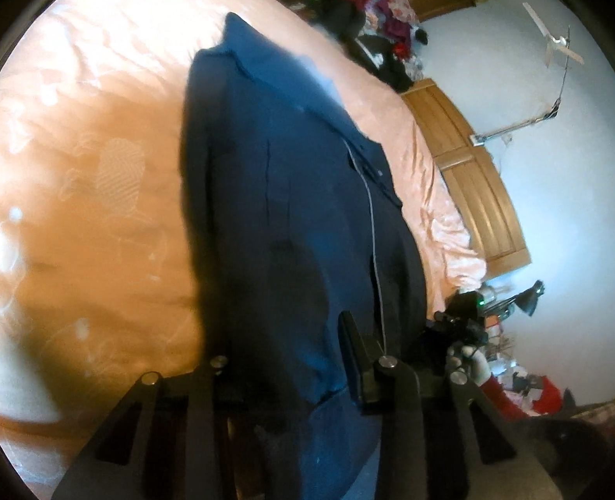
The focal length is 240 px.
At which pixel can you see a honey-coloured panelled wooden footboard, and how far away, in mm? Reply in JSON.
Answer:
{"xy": [475, 183], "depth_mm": 1156}

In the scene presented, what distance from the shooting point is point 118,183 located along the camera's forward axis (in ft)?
0.32

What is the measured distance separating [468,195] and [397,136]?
0.61m

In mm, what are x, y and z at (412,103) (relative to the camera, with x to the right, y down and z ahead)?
(812, -1133, 1463)

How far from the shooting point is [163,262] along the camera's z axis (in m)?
0.11

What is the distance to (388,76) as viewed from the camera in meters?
1.36

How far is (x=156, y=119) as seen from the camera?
0.409ft

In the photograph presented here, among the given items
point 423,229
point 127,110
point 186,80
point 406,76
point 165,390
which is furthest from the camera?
point 406,76

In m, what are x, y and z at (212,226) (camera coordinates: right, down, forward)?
(-0.058, -0.015, 0.136)

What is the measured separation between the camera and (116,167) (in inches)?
3.88

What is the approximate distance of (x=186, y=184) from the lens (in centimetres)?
13.1

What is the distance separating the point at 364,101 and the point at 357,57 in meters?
0.82

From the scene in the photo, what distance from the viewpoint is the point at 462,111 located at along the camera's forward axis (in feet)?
4.12

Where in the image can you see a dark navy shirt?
[300,214]

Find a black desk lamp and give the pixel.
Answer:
(530, 296)

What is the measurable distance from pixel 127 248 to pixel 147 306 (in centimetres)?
3.2

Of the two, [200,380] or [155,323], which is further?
[155,323]

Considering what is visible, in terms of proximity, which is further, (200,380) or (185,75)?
(185,75)

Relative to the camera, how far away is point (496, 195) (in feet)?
3.51

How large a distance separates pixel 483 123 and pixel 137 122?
73.83 inches
